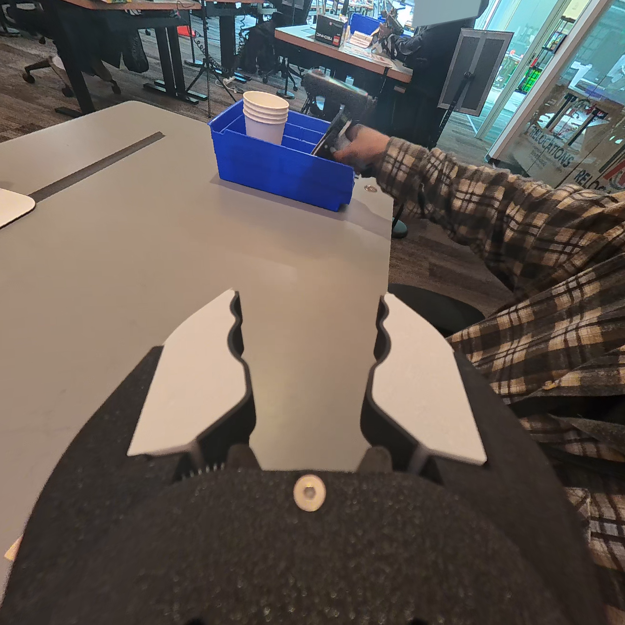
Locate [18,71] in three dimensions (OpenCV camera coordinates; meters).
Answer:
(-2.611, -2.138, 2.325)

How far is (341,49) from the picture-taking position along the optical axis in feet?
4.523

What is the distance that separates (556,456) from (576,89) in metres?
4.014

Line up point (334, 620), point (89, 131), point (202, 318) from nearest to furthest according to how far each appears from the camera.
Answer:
point (334, 620), point (202, 318), point (89, 131)

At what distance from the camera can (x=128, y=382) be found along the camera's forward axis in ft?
0.246

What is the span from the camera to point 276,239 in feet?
1.571

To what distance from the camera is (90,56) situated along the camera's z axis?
215.6 centimetres

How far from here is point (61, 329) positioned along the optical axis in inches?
11.78

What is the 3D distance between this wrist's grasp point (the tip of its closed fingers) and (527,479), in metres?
0.109

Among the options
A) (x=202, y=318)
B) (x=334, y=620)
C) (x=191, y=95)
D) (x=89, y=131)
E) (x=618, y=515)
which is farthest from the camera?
(x=191, y=95)

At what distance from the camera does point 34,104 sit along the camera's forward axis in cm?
204.9

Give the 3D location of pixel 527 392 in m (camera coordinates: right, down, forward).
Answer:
(0.248, 0.092, 0.301)

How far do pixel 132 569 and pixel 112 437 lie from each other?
3.1 cm

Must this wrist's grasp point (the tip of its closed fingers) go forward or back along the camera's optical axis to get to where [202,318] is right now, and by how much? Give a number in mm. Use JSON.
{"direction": "back", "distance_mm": 42}

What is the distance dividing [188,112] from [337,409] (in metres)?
3.260

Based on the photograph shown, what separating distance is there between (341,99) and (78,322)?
522 millimetres

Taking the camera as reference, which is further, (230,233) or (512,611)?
(230,233)

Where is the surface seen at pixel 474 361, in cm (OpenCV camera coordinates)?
(24.6, 7.5, 39.7)

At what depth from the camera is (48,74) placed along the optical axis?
2427 millimetres

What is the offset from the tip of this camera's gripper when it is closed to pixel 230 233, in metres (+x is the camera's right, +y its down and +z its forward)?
(-0.143, -0.130, 0.320)

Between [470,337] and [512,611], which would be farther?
[470,337]

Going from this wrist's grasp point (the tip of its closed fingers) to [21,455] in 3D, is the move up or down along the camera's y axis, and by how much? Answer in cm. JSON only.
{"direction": "down", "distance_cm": 13.3}

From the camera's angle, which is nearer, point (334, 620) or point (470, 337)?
point (334, 620)

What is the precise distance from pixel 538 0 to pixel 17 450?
627.9cm

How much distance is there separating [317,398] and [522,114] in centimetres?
444.6

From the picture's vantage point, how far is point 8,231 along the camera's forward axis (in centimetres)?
36.8

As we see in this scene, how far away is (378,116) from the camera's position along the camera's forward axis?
1.728 metres
